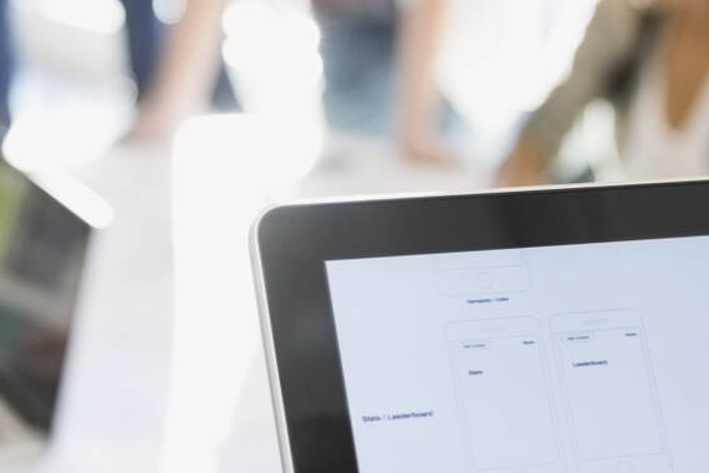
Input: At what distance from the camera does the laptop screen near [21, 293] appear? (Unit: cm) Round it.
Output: Somewhere near 189 centimeters.
